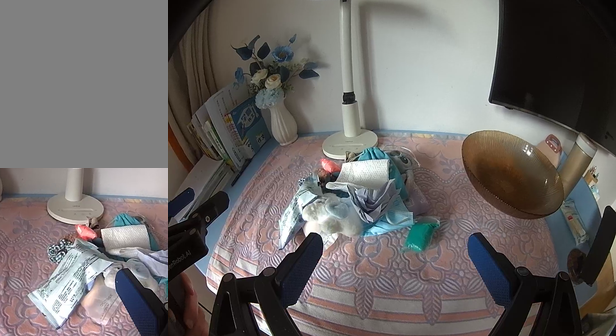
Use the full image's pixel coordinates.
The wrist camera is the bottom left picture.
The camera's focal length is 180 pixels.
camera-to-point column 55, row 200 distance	0.476 m
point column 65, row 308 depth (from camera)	0.246 m
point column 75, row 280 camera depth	0.252 m
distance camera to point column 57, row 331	0.256 m
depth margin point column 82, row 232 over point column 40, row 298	0.063 m
